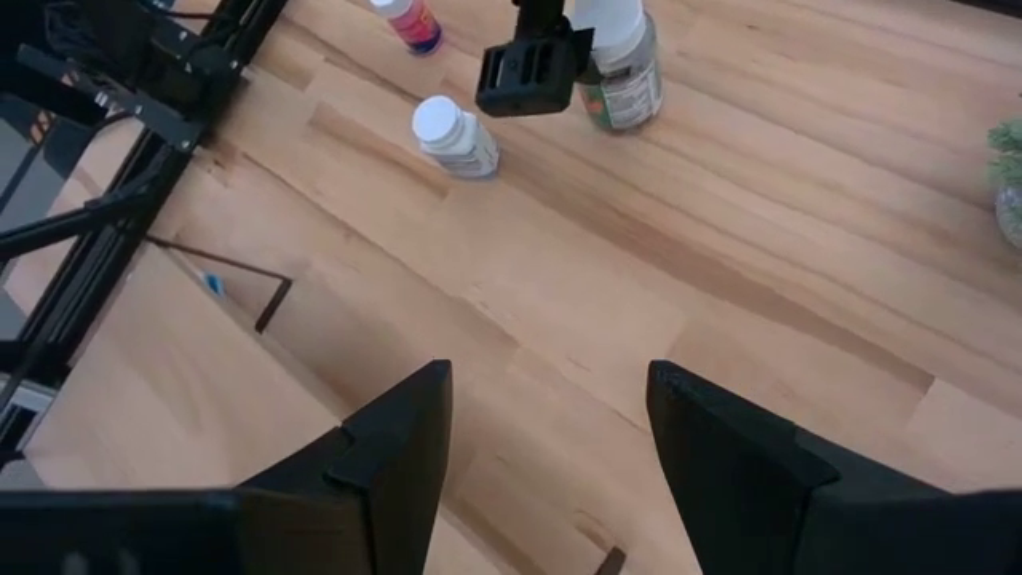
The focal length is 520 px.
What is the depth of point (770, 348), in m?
0.376
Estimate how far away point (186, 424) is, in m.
0.355
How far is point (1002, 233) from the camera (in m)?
0.343
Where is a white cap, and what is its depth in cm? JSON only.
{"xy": [438, 112], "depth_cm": 40.9}
